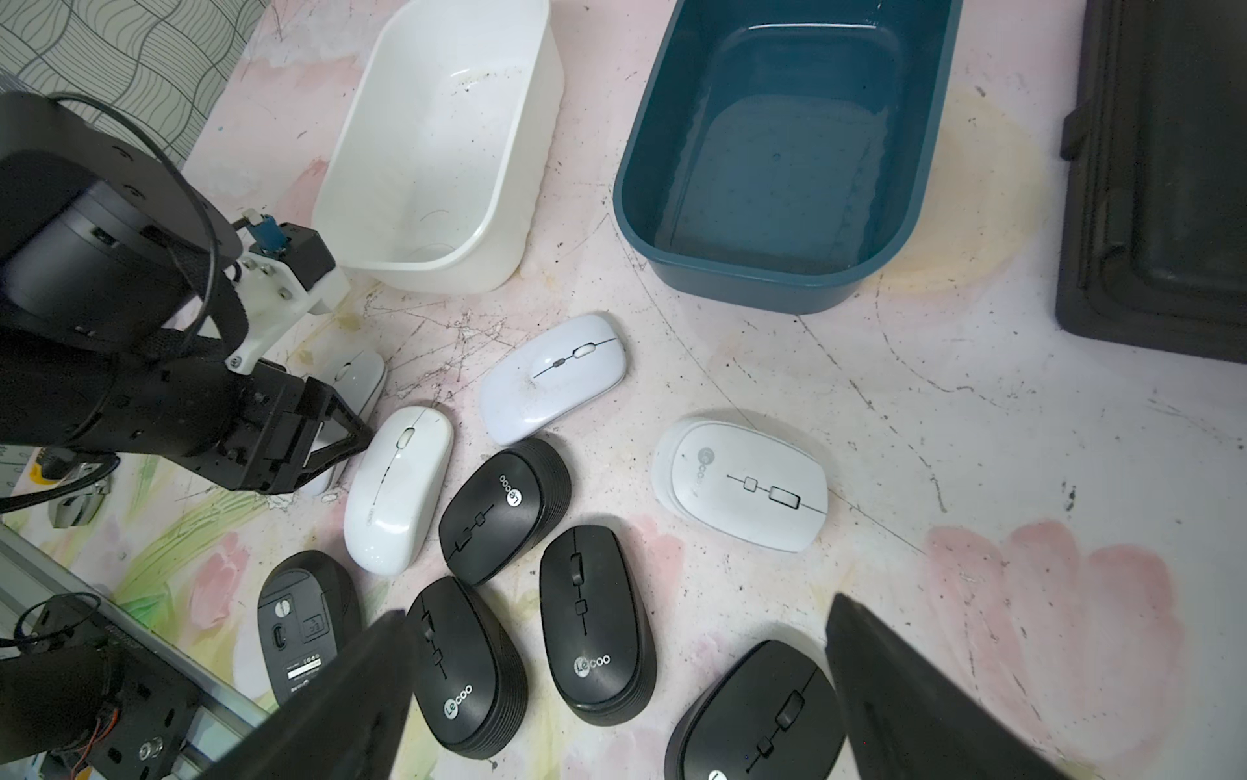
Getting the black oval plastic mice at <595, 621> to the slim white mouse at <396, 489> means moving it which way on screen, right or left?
Left.
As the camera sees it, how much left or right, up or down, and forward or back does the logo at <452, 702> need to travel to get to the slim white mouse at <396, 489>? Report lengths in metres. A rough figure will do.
Left 0.06 m, up 0.10 m, forward 0.05 m.
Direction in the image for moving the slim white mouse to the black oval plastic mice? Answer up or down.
Down.
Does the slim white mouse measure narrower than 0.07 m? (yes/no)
Yes.
